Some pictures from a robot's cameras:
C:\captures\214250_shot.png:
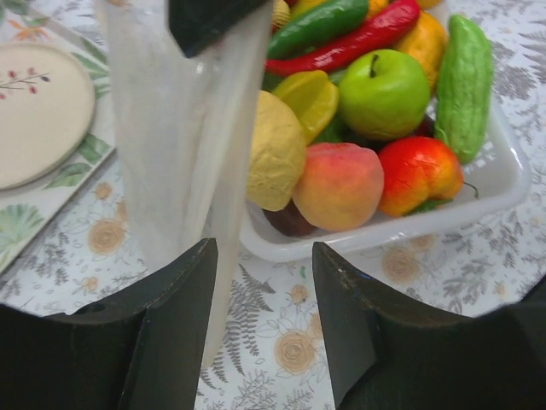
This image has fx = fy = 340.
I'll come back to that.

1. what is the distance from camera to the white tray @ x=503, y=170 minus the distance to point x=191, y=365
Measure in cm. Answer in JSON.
{"answer_cm": 19.8}
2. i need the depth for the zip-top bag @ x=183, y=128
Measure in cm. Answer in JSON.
{"answer_cm": 13.0}
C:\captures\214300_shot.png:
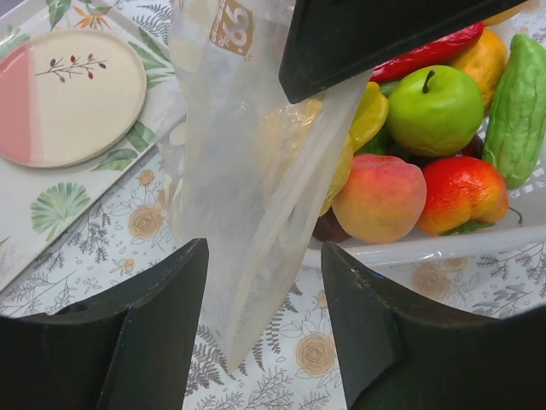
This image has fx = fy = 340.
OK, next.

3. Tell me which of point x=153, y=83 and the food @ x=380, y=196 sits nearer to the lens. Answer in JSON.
{"answer": "food @ x=380, y=196"}
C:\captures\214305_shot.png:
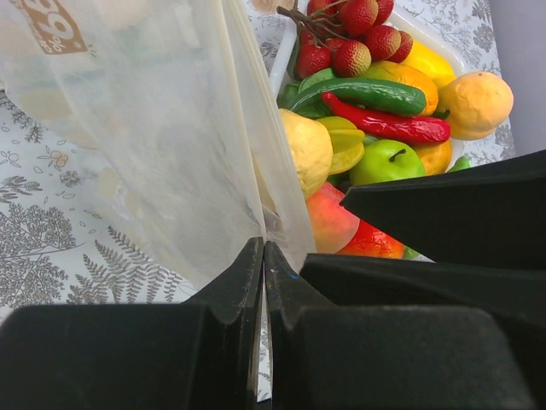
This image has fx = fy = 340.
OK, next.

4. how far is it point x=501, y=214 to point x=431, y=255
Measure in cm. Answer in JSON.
{"answer_cm": 3.6}
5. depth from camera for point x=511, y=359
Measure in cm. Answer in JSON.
{"answer_cm": 3.0}
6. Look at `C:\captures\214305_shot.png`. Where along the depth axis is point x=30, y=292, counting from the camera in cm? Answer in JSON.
{"answer_cm": 32.3}
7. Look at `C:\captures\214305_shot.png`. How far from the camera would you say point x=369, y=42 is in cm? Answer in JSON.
{"answer_cm": 35.7}
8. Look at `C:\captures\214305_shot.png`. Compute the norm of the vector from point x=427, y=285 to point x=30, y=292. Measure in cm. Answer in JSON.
{"answer_cm": 36.4}
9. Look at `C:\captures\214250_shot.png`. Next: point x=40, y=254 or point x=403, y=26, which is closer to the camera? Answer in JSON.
{"answer": "point x=403, y=26"}
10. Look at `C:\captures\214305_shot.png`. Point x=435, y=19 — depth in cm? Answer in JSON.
{"answer_cm": 59.9}
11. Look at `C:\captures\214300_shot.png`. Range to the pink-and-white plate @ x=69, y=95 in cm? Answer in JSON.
{"answer_cm": 42.3}
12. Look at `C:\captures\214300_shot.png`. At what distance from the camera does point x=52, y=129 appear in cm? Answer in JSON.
{"answer_cm": 40.7}
